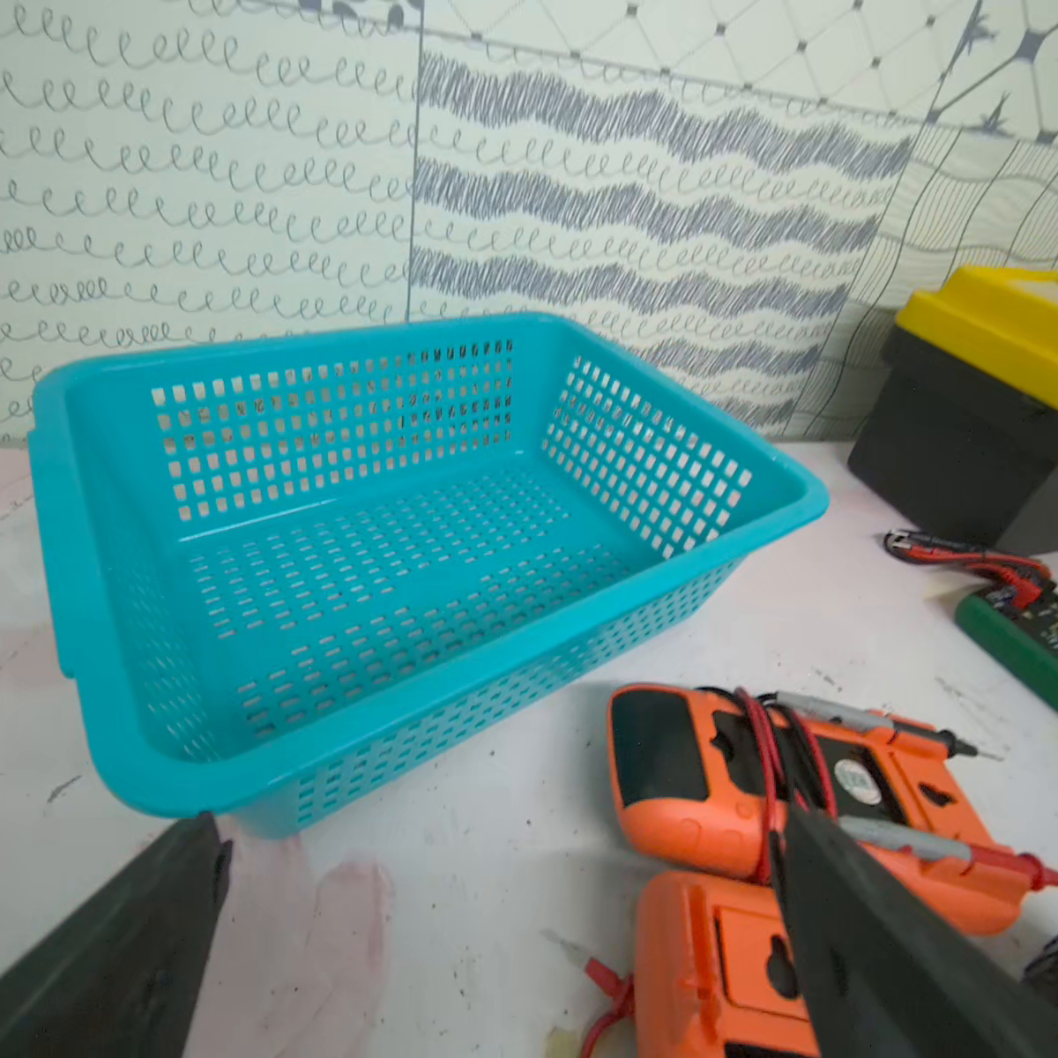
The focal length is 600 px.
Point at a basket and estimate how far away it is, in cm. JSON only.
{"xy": [361, 531], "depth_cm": 40.0}
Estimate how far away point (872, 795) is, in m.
0.262
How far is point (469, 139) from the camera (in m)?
0.411
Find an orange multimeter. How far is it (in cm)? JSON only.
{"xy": [719, 1001], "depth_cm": 18.4}
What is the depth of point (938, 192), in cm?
52.3
